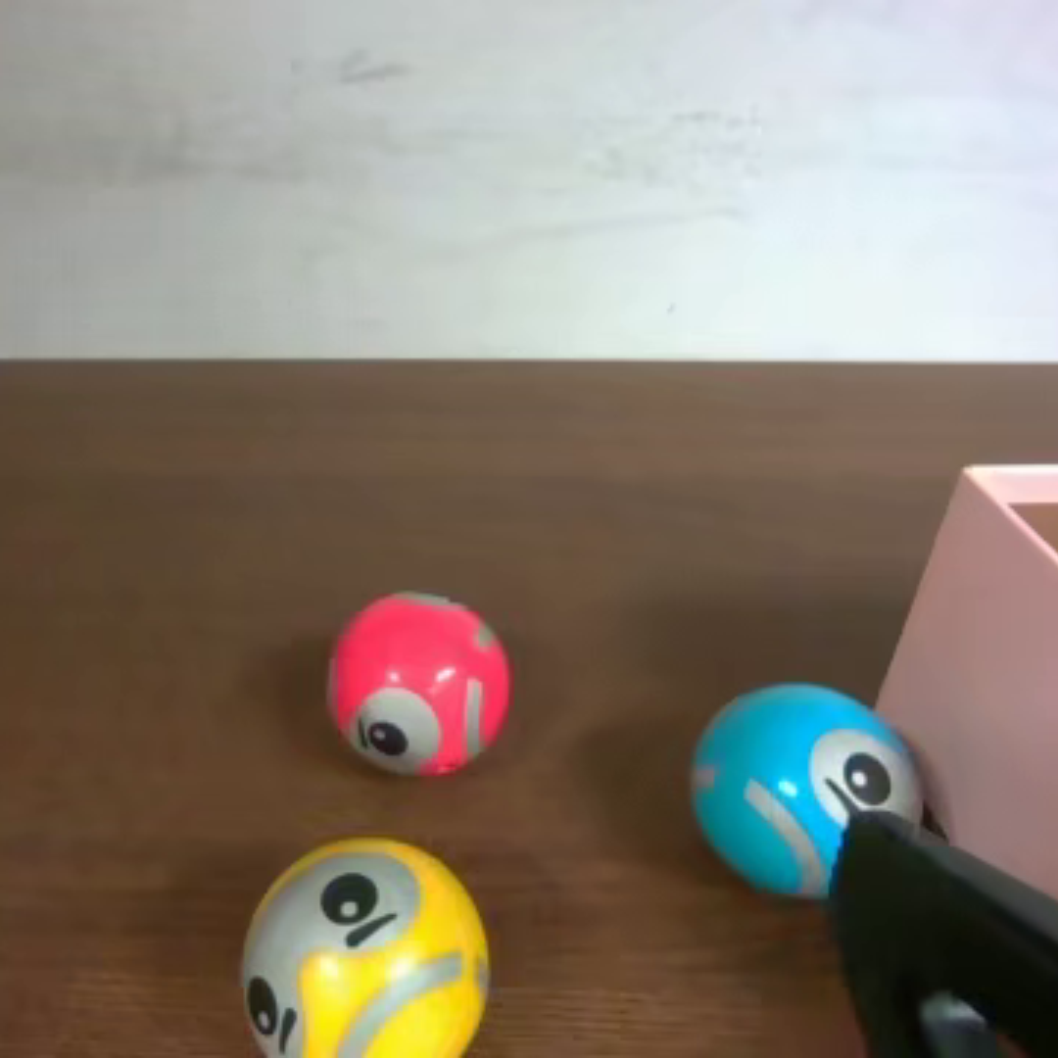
Operator: Trimming one side off the image so that the yellow ball at [368, 944] is cut out, which side goes, the right or left?
a. left
b. right
Robot: a
Operator: Treating the picture as a map oriented with south at the top, which is further south: the yellow ball at [368, 944] or the red ball at [421, 665]?
a. the yellow ball
b. the red ball
Robot: b
